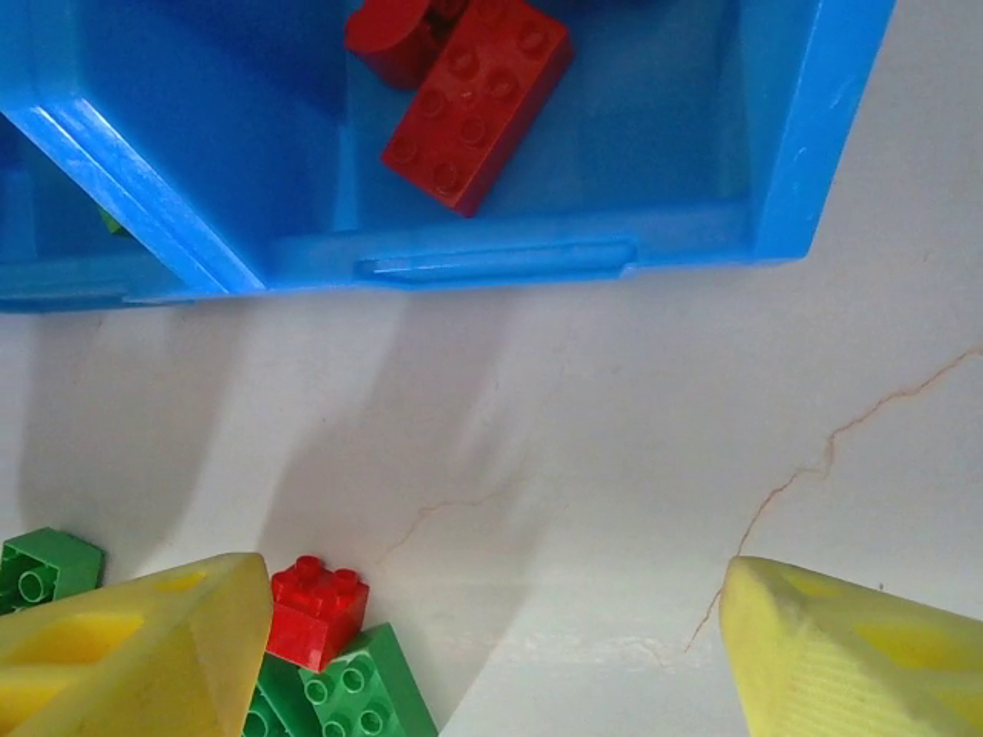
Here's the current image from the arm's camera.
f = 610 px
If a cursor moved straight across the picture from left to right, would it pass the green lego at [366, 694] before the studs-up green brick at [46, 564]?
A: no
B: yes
A
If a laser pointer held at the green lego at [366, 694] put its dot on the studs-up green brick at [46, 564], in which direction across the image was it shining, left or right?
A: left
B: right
A
